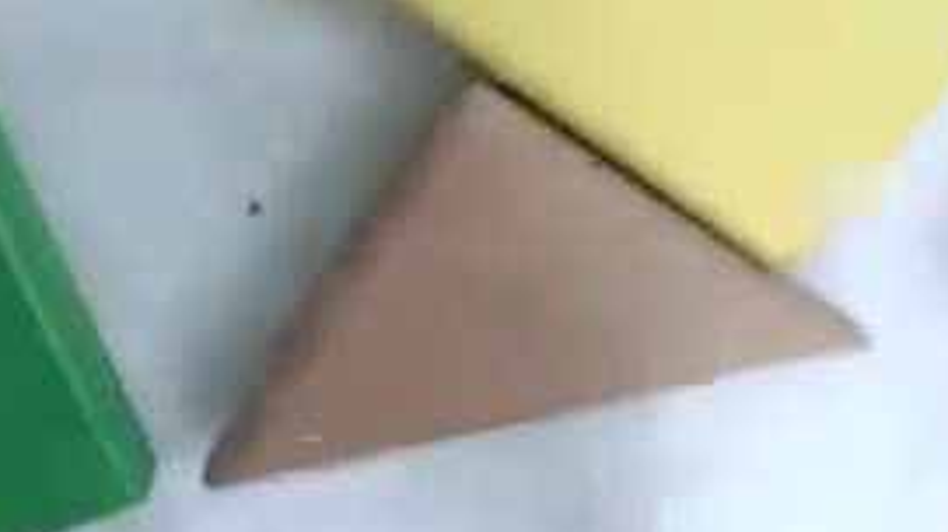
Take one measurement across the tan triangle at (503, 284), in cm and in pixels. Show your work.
Physical size: about 2.5 cm
Edges: (459, 91), (535, 422)
Apparent size = sqrt((535 - 459)^2 + (422 - 91)^2) = 340 px
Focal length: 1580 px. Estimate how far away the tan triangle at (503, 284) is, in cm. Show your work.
Depth = focal length * physical size / apparent size = 1580 * 2.5 / 340 = 11.6 cm
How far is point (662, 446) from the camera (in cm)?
12.5
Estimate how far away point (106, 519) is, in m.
0.127
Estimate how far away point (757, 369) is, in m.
0.116
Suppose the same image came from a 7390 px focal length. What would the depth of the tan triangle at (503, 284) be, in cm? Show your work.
Depth = focal length * physical size / apparent size = 7390 * 2.5 / 340 = 54.3 cm
